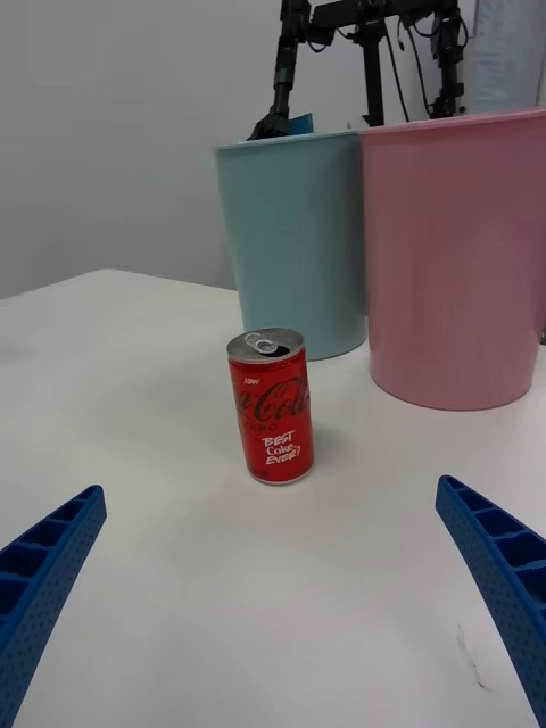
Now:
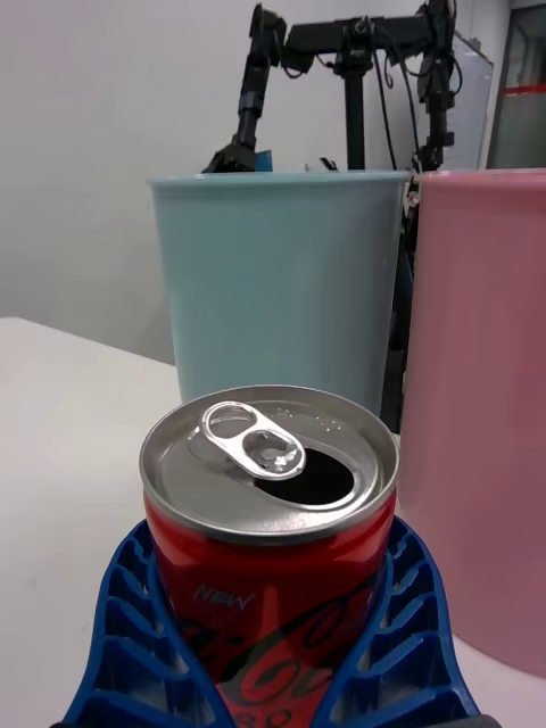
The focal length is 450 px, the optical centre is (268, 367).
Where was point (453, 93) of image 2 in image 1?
[461, 47]
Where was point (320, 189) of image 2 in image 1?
[307, 145]
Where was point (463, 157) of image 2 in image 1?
[516, 100]
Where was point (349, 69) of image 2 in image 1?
[366, 38]
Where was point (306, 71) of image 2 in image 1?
[329, 43]
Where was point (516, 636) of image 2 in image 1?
[425, 386]
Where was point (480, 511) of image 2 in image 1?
[398, 313]
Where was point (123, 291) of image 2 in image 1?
[185, 256]
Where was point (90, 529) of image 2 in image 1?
[186, 370]
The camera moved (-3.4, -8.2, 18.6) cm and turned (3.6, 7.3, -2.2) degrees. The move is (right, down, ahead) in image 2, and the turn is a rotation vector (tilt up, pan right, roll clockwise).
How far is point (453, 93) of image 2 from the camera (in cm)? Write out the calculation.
Same point in image 1: (461, 47)
Lens distortion: too large to triangulate
Depth by eye ≈ 77.1 cm
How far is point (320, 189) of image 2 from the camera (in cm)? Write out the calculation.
Same point in image 1: (307, 145)
Lens distortion: small
Corrected for the turn = (307, 145) rotated by (-3.6, -7.3, 2.2) degrees = (257, 180)
Disparity in x = 257 - 320 = -63 px
Pixels from centre = 257 - 268 = -11 px
Depth = (focal length * move right - pixels from centre * move ahead) / disparity = (450 * (-3.4) - (-11) * 18.6) / (-63) = (-1530 - (-204.6)) / (-63) = -1325.4 / (-63) = 21.0 cm
